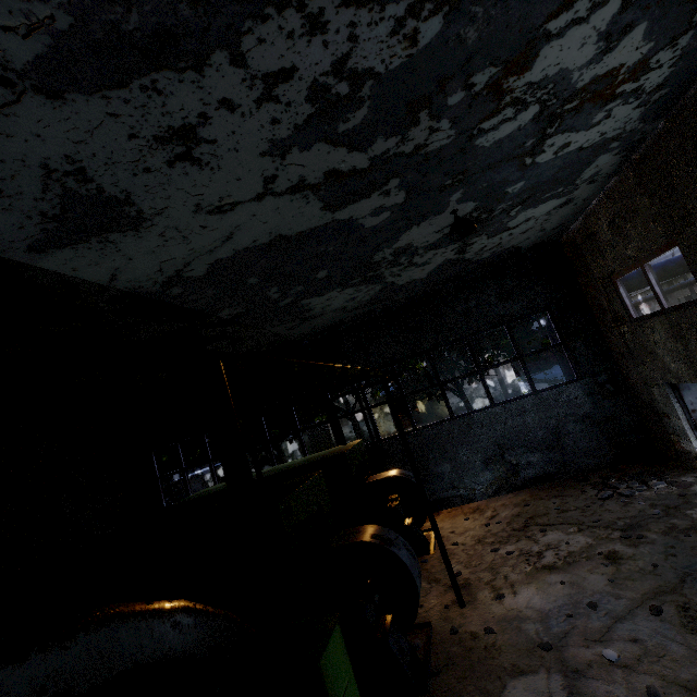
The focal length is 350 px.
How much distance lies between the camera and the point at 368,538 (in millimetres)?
5844

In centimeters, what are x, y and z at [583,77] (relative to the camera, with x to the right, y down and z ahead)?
(286, -330, 425)

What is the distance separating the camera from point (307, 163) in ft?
13.6

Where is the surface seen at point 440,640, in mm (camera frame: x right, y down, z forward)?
(1510, 4798, 5719)

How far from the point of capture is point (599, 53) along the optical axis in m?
3.96

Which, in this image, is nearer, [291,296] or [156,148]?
[156,148]

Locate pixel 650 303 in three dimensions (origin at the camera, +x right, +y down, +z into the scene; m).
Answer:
(39.13, -5.85, 45.12)

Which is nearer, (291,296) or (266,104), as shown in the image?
(266,104)

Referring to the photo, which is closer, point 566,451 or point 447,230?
point 447,230

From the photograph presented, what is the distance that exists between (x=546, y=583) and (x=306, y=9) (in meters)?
8.57

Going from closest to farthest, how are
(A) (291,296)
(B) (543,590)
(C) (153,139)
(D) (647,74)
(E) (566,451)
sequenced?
(C) (153,139)
(D) (647,74)
(B) (543,590)
(A) (291,296)
(E) (566,451)

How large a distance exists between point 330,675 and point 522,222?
9073 mm

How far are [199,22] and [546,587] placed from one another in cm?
873

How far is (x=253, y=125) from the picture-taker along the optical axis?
11.1ft

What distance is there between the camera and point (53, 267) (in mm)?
4438

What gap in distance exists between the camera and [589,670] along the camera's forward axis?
14.4 feet

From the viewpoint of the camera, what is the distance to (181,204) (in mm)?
4098

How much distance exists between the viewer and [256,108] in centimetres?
323

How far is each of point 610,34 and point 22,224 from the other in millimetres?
6555

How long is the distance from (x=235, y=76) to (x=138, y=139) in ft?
3.48

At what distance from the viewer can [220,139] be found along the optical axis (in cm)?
343

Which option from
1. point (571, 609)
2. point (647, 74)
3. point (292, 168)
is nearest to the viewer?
point (292, 168)

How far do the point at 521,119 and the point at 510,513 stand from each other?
361 inches
